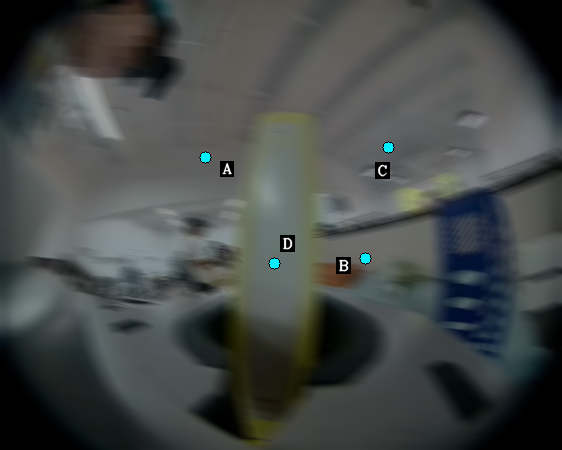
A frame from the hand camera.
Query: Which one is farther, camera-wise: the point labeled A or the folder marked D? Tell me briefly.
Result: The point labeled A, by depth.
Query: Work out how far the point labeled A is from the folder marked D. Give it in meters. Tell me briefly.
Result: Around 3.51 m, point to point.
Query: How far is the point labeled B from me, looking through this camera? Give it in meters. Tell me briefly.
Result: Roughly 0.67 m from the viewpoint.
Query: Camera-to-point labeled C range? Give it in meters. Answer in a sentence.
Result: I'd say 3.59 m.
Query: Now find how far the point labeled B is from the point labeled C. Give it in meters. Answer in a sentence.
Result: They're about 5.24 m apart.
